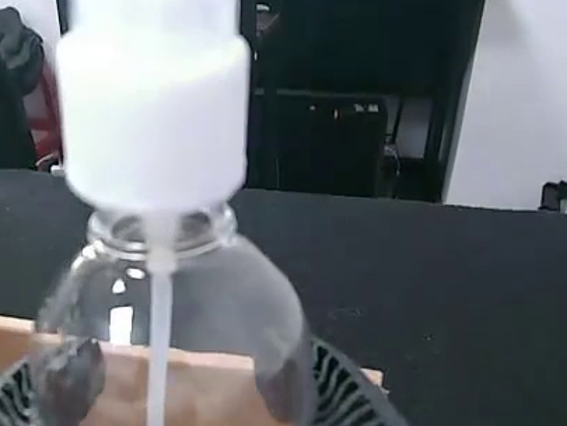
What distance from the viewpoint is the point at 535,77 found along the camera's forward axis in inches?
62.74

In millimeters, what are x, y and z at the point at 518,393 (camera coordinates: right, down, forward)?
(74, 57, 204)

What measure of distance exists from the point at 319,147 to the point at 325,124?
6.4 cm

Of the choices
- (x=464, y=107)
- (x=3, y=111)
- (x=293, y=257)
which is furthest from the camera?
(x=464, y=107)

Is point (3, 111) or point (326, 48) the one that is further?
point (326, 48)

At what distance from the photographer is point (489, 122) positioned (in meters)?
1.653

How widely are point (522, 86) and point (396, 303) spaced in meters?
1.508

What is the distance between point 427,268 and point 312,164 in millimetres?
1402

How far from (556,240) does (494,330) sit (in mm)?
70

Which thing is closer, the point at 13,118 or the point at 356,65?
the point at 13,118

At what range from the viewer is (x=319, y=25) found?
164.9 cm

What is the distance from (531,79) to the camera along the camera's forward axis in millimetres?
1597

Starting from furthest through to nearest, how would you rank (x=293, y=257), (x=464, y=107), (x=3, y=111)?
(x=464, y=107)
(x=3, y=111)
(x=293, y=257)

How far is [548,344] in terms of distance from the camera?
0.223m

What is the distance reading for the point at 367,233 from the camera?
0.903 feet

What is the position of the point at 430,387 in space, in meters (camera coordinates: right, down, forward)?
(0.047, 0.055, 0.204)

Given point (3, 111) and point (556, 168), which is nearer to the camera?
point (3, 111)

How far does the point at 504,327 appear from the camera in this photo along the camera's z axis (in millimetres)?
231

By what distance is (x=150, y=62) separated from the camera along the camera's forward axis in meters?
0.080

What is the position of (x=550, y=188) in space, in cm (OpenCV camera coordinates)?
(69.2, -6.2, 171.6)

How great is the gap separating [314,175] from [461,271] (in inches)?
55.63

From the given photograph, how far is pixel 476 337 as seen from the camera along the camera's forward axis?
226 mm

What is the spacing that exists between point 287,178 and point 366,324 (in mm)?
1467
